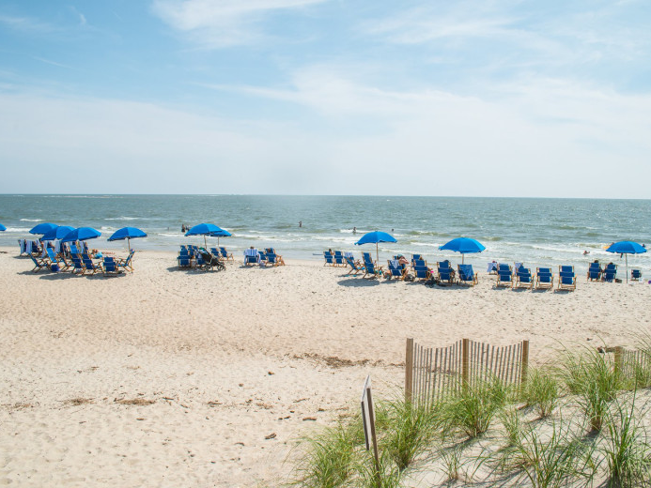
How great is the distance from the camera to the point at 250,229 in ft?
151

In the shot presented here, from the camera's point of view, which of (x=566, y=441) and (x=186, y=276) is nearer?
(x=566, y=441)

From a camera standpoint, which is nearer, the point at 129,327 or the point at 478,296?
the point at 129,327

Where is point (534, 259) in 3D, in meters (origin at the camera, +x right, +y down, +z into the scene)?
(12.14, 0.91, 25.45)

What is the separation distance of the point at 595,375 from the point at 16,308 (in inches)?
515

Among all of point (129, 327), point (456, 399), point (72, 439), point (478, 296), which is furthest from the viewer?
point (478, 296)

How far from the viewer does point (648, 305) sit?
37.8 ft

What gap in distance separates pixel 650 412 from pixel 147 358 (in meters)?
7.76

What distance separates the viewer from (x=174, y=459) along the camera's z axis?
16.2ft

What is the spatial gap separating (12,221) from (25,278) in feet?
155

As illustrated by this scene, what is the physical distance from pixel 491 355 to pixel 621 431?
2346 millimetres

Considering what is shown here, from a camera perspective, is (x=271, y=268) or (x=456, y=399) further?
(x=271, y=268)

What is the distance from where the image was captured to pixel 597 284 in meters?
14.2

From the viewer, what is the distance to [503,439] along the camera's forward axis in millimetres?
3912

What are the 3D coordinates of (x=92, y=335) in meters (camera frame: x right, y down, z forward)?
(-5.03, 1.99, 9.87)

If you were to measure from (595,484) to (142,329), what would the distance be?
9.41 m

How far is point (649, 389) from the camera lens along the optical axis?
4316 mm

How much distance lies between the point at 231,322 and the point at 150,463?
5.91 m

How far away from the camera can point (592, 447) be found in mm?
3166

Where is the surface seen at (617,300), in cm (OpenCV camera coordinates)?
(806, 157, 1203)

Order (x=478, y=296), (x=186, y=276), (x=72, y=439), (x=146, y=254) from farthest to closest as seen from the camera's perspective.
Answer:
(x=146, y=254) → (x=186, y=276) → (x=478, y=296) → (x=72, y=439)

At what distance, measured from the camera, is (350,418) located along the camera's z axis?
550cm

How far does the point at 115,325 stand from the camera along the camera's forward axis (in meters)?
10.6
